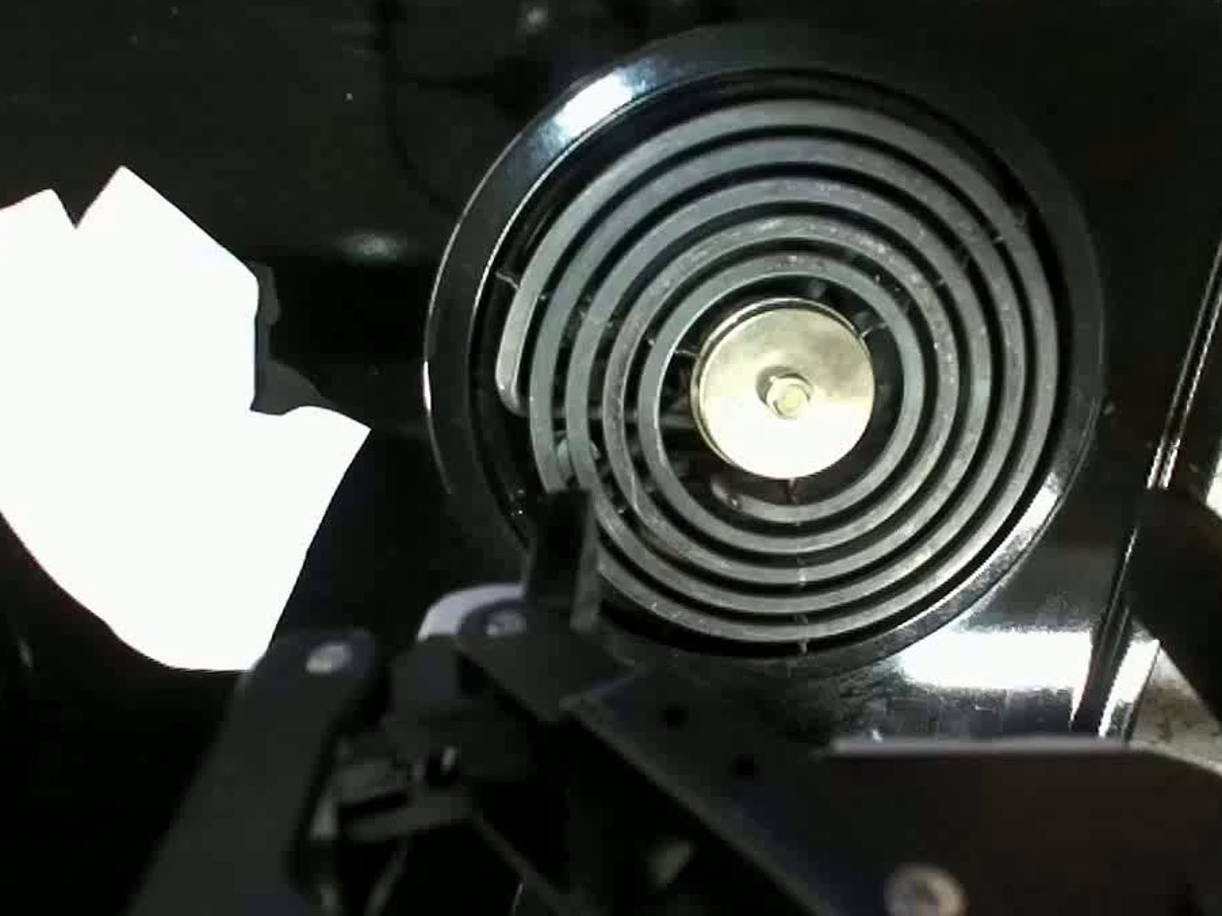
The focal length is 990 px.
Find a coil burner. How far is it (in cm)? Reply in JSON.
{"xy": [784, 388], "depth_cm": 33.0}
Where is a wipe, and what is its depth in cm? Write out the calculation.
Position in the image: (125, 443)
Edges: (7, 523), (253, 342)
Span in pixels = √((253 − 7)² + (523 − 342)²) = 305 px
Physical span ≈ 10.5 cm
Depth = focal length × physical span / span in pixels = 990 × 10.5 / 305 = 34.1 cm
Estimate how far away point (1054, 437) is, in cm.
35.8
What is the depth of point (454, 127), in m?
0.309
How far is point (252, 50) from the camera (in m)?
0.297
